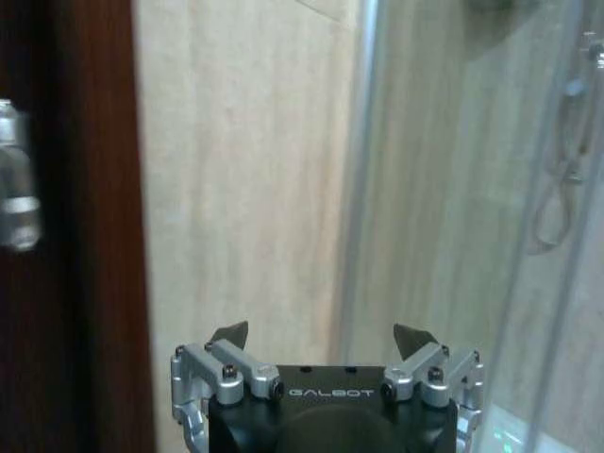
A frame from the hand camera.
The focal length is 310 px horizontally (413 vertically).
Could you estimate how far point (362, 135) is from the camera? ~79.1 cm
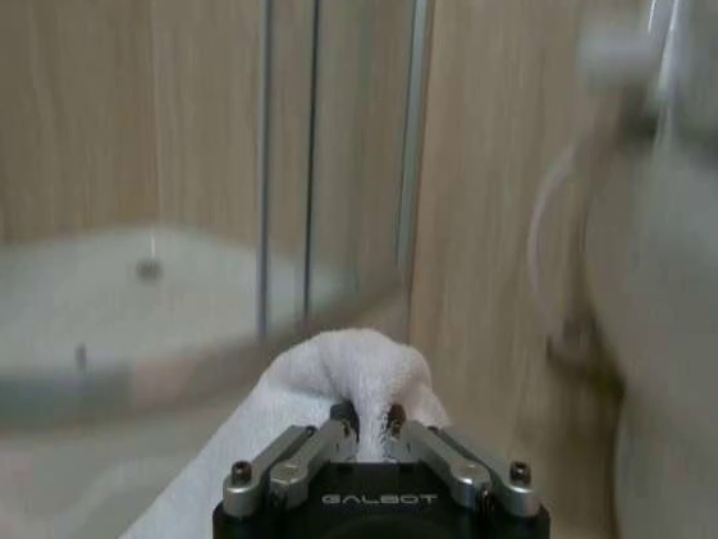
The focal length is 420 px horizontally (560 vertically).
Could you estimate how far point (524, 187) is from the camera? ~87.8 cm
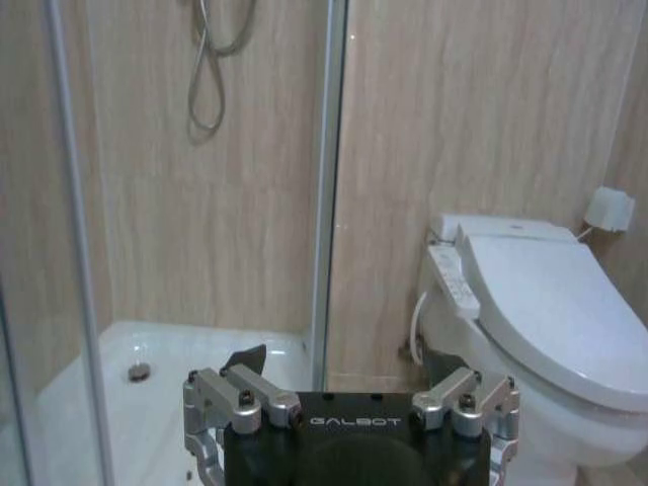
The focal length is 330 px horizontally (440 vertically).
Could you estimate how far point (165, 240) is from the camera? ~131.3 cm
